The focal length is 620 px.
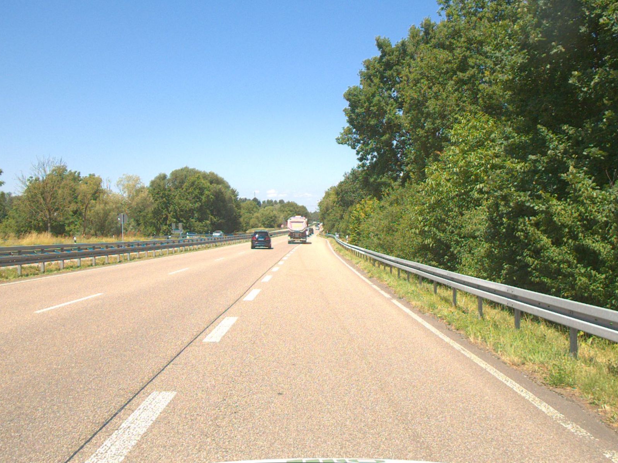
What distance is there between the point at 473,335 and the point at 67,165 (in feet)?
226

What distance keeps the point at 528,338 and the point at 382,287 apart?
10.4 m

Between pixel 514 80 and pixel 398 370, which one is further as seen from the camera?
pixel 514 80

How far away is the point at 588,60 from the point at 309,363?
8102mm

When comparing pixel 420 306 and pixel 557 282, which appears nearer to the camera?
pixel 557 282

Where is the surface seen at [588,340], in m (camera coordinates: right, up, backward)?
(3.85, -1.44, -8.63)

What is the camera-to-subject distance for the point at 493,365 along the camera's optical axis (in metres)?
7.57

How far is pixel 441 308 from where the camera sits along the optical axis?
12.8 meters

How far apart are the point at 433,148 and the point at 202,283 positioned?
10826mm

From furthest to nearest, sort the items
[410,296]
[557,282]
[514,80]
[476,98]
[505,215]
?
1. [476,98]
2. [410,296]
3. [505,215]
4. [514,80]
5. [557,282]

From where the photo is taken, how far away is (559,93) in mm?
12497

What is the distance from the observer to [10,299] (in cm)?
1469

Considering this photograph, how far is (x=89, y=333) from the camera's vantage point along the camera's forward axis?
9.80m

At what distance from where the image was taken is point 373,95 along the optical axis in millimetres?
36725

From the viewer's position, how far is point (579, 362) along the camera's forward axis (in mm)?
6958

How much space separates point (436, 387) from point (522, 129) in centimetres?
893

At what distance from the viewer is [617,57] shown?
11228 millimetres

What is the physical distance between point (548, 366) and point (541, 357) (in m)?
0.50

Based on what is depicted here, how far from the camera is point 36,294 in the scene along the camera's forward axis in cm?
1577

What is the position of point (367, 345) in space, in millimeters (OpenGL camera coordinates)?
(842, -1548, -8921)

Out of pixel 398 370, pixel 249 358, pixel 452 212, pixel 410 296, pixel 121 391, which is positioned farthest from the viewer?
pixel 452 212

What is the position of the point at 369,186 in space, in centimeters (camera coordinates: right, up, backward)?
(367, 263, -3824)

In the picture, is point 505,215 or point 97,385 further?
point 505,215
